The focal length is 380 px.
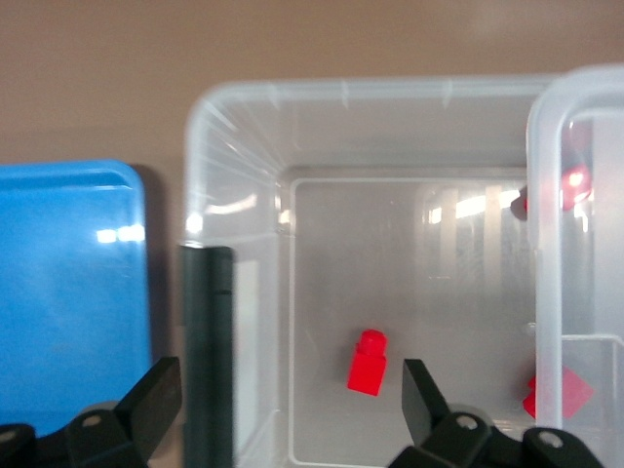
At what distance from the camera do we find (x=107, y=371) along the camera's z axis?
42.6 cm

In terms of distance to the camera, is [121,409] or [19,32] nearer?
[121,409]

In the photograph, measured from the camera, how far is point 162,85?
41.2 centimetres

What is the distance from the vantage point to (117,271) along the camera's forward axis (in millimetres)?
421

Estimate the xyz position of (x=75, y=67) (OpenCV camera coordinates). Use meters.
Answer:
(-0.269, -0.192, 0.421)

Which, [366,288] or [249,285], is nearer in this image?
[249,285]

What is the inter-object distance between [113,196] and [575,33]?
20.06 inches

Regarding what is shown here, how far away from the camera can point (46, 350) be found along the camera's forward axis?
0.432m

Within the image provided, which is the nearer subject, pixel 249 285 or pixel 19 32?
pixel 249 285

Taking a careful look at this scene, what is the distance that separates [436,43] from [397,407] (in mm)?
379

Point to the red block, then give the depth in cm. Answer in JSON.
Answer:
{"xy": [368, 362], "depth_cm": 35.9}

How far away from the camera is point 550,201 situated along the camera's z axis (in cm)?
20.2

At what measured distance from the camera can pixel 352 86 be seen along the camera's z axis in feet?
0.747

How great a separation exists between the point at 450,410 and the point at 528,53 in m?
0.394

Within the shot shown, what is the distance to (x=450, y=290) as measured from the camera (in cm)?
38.7

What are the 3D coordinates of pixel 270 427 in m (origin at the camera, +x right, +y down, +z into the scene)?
(-0.048, 0.203, 0.403)

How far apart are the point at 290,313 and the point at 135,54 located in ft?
1.090

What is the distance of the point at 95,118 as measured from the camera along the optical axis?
420mm
